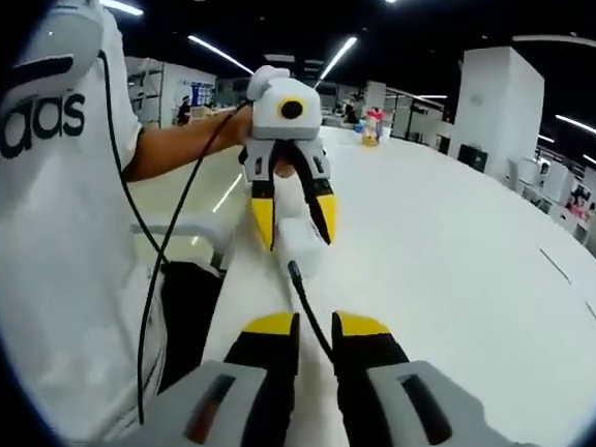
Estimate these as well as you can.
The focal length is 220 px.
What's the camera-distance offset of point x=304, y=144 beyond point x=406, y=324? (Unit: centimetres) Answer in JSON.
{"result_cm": 9.6}

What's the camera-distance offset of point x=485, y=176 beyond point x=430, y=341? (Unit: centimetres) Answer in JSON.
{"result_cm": 79.0}

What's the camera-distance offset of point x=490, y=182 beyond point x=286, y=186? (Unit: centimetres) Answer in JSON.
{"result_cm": 40.8}

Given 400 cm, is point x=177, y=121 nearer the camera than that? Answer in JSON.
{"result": false}

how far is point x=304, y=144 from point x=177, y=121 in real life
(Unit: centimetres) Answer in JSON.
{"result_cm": 638.5}

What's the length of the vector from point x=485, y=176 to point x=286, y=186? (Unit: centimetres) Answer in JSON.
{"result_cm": 127.3}

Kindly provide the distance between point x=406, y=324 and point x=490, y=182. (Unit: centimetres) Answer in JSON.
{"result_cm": 114.8}

